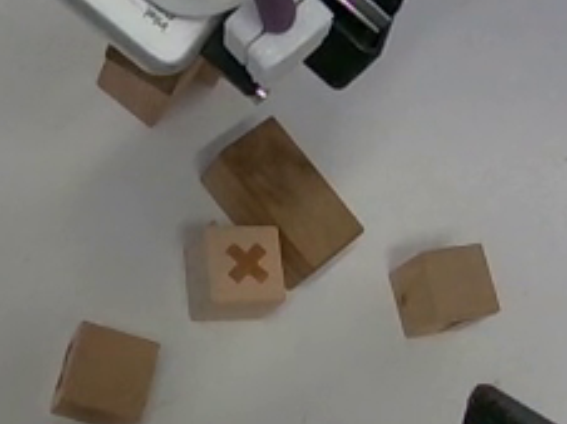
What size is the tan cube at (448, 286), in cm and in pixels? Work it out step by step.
Real size ≈ 3.9 cm
Edge pixels: (397, 302), (491, 274)
Apparent size = √((491 − 397)² + (302 − 274)²) = 98 px
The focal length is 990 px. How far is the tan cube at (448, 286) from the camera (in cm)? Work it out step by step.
Depth = focal length × real size / apparent size = 990 × 3.9 / 98 = 39.4 cm
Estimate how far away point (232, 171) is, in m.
0.38
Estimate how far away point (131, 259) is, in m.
0.39
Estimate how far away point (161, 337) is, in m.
0.38
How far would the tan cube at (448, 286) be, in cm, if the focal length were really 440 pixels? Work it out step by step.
Depth = focal length × real size / apparent size = 440 × 3.9 / 98 = 17.5 cm
